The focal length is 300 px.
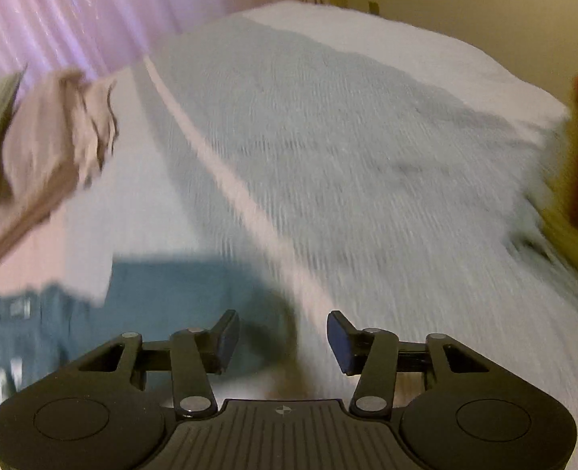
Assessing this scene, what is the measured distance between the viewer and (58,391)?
0.04 metres

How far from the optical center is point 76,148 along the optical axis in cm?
42.3

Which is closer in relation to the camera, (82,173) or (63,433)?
(63,433)

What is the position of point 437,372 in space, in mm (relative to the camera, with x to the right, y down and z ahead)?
(39, 35, 65)

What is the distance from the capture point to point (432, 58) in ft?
1.21

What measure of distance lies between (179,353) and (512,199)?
0.918 feet

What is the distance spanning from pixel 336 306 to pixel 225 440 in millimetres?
177

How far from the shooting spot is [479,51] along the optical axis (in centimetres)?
36.0

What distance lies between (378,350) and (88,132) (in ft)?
1.87

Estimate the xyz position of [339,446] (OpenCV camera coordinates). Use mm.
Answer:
(10, 38, 44)

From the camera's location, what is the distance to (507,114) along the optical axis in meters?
0.27

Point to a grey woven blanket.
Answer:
[344,160]

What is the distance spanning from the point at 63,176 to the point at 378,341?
56.1 cm

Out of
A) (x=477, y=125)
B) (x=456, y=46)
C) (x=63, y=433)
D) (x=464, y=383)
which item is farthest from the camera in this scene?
(x=456, y=46)

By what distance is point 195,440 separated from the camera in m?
0.04

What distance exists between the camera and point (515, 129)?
0.843 feet

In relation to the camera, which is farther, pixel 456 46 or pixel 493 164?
pixel 456 46

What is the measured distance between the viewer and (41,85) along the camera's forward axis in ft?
1.32
